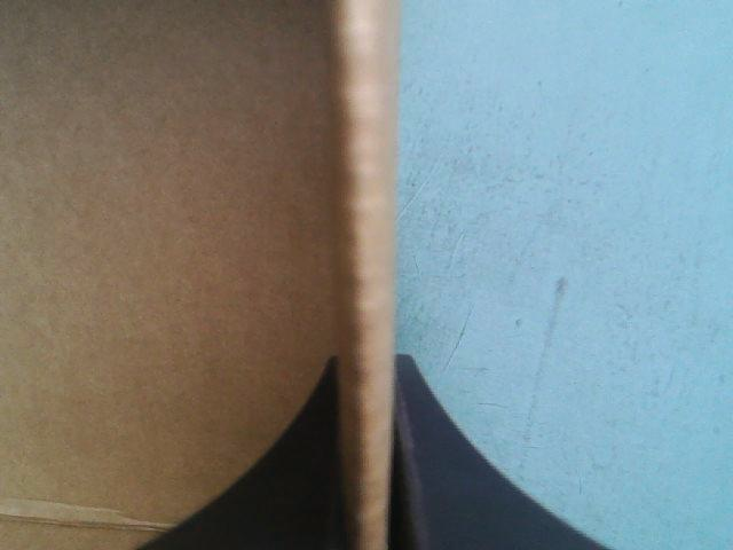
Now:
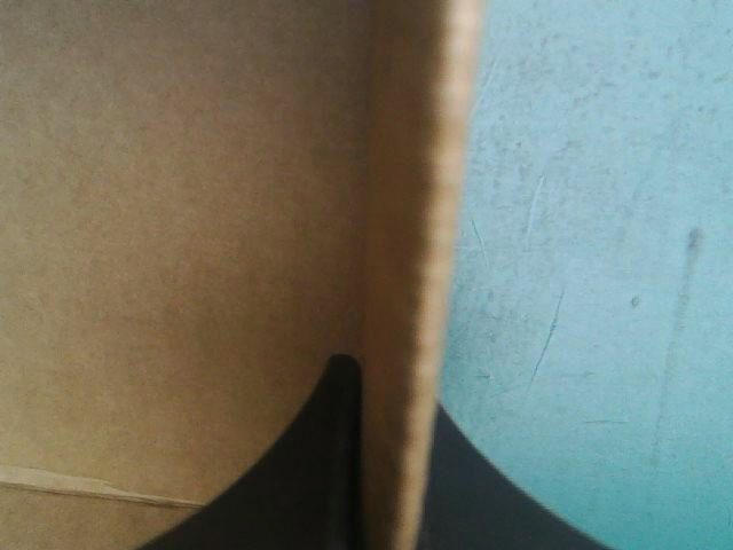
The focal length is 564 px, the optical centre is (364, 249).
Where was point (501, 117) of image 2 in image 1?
[438, 193]
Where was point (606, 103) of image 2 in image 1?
[507, 192]
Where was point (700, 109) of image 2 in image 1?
[569, 201]
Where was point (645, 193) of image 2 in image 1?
[530, 251]
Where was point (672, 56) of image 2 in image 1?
[552, 167]
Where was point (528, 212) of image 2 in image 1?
[451, 255]
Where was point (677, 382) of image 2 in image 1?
[545, 381]
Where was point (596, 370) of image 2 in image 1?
[489, 367]
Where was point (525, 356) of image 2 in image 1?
[441, 352]
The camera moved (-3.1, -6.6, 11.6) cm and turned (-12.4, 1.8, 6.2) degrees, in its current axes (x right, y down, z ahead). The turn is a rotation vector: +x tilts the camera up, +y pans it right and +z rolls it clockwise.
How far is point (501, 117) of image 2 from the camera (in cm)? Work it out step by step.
Match in image 1: (438, 193)
Lens distortion: small
Without the rotation = (438, 193) rotated by (12.4, -1.8, -6.2) degrees = (410, 58)
Disparity in x = 410 − 501 = -91 px
Pixels from centre = 410 − 364 = 46 px
Depth = (focal length × move right − pixels from centre × move ahead) / disparity = (564 × (-3.1) − 46 × 11.6) / (-91) = (-1748.4 − 533.6) / (-91) = -2282 / (-91) = 25.1 cm
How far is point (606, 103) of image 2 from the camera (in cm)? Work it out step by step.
Match in image 1: (507, 192)
Lens distortion: small
Without the rotation = (507, 192) rotated by (12.4, -1.8, -6.2) degrees = (481, 50)
Disparity in x = 481 − 606 = -125 px
Pixels from centre = 481 − 364 = 117 px
Depth = (focal length × move right − pixels from centre × move ahead) / disparity = (564 × (-3.1) − 117 × 11.6) / (-125) = (-1748.4 − 1357.2) / (-125) = -3105.6 / (-125) = 24.8 cm
